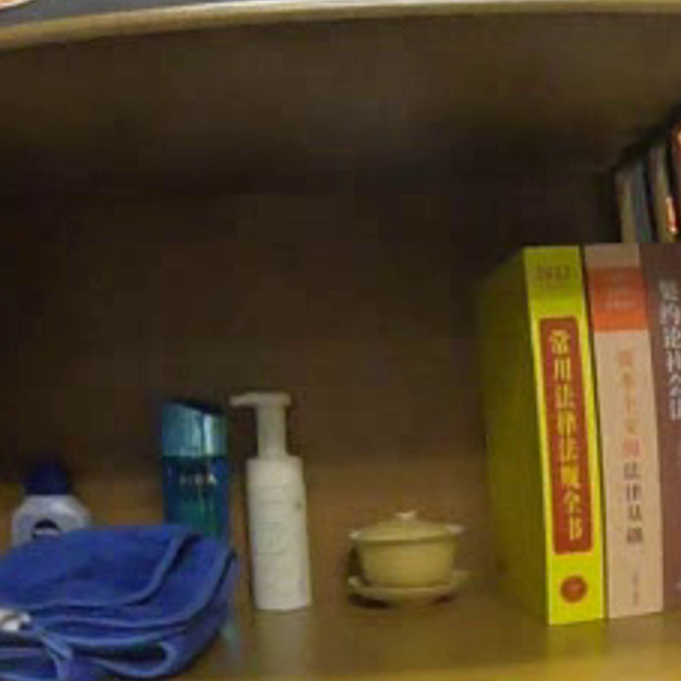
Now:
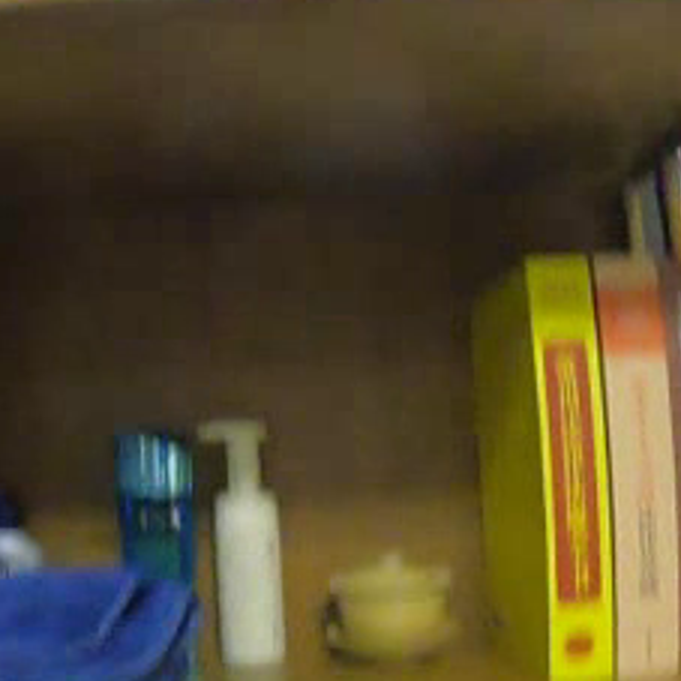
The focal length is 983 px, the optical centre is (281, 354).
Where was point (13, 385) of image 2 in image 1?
[60, 362]
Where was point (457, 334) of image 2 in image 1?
[463, 310]
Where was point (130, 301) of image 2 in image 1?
[166, 284]
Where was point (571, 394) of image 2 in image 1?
[564, 364]
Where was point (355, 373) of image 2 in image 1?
[371, 347]
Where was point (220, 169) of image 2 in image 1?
[247, 165]
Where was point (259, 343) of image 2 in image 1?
[284, 317]
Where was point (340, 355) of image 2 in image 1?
[357, 331]
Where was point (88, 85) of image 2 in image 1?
[133, 98]
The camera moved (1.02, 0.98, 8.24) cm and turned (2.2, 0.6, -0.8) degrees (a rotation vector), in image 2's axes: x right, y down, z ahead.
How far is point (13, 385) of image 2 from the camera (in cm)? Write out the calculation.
Match in image 1: (60, 362)
Lens distortion: too large to triangulate
Depth by eye ≈ 76.8 cm
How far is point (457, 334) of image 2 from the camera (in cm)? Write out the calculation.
Match in image 1: (463, 310)
Lens distortion: too large to triangulate
Depth by eye ≈ 76.4 cm
